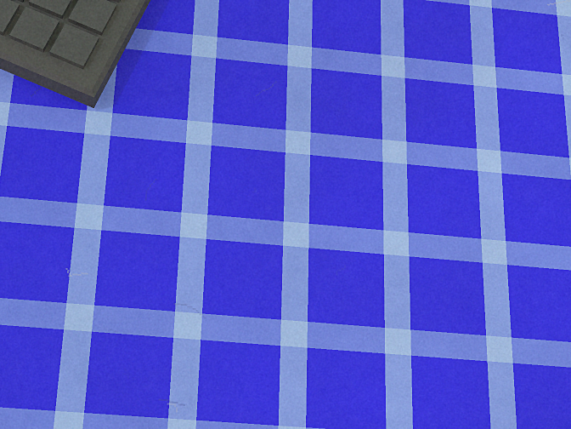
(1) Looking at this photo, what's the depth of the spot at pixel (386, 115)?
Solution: 513 millimetres from the camera.
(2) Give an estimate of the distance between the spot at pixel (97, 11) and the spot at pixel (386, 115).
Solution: ~140 millimetres
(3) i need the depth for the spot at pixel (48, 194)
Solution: It's about 469 millimetres away.
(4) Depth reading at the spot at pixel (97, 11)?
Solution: Close to 488 millimetres.
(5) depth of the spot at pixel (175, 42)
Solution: 508 millimetres from the camera.
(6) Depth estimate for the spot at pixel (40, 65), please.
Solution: Estimated at 476 millimetres.
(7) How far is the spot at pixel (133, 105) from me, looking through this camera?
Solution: I'd estimate 492 millimetres.
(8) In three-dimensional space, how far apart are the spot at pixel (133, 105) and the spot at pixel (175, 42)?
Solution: About 38 millimetres apart.
